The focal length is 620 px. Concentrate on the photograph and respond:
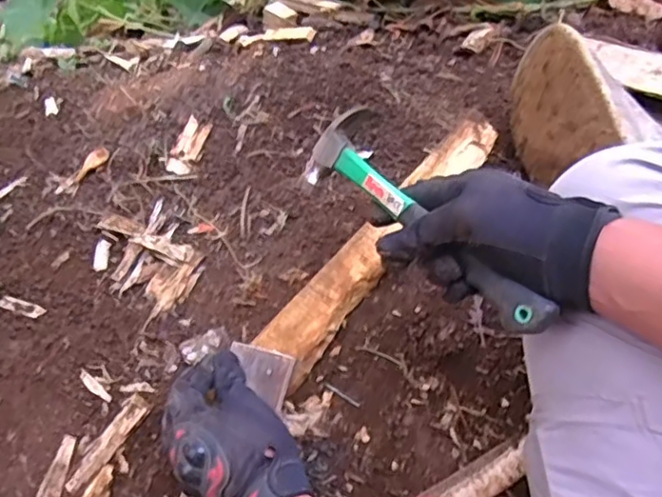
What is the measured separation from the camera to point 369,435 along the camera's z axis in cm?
57.6

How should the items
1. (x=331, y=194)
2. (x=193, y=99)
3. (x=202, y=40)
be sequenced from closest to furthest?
(x=331, y=194), (x=193, y=99), (x=202, y=40)

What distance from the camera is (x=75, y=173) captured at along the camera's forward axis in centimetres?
77.4

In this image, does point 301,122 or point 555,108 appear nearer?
point 555,108

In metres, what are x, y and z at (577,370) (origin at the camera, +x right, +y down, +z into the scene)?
(0.169, 0.084, 0.422)

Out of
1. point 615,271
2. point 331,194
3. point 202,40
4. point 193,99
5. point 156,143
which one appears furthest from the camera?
point 202,40

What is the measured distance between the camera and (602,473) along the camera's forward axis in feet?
1.329

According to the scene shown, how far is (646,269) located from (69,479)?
0.532 m

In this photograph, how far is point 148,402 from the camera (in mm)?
604

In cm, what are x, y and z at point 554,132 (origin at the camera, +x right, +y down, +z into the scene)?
(22.1, -11.5, 61.2)

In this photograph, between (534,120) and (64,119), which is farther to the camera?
(64,119)

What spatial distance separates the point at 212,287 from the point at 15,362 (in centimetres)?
21.8

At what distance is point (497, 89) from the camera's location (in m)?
0.751

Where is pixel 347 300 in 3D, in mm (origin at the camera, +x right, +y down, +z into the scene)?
(16, 51, 610)

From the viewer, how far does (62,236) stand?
716 mm

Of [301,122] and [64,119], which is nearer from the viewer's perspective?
[301,122]

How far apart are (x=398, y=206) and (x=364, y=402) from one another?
208mm

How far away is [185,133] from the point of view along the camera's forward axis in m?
0.792

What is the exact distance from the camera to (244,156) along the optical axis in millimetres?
766

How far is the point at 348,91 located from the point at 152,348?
1.295ft

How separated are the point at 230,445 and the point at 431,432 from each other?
20.0 centimetres

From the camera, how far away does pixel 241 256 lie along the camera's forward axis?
672 mm

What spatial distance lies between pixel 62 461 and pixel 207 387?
0.611ft
